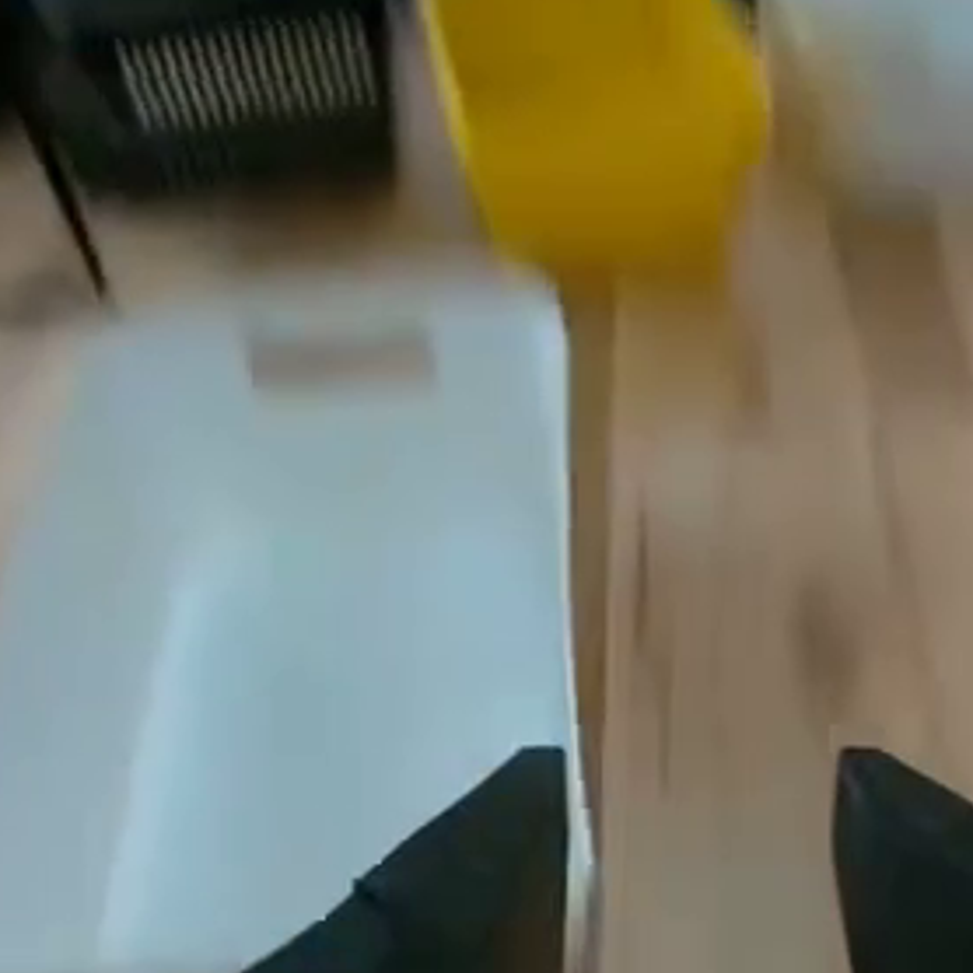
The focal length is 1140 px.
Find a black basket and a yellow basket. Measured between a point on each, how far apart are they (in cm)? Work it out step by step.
Black basket: pixel (211, 68), depth ≈ 53.2 cm
Yellow basket: pixel (593, 57), depth ≈ 52.3 cm
Offset across the image ≈ 18.0 cm
Depth offset = 53.2 - 52.3 = 0.9 cm
Straight-line distance = √(offset across the image² + depth offset²) = √(18.0² + 0.9²) = 18.0 cm
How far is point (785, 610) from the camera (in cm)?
35.5
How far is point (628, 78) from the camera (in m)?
0.512
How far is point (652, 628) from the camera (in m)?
0.352
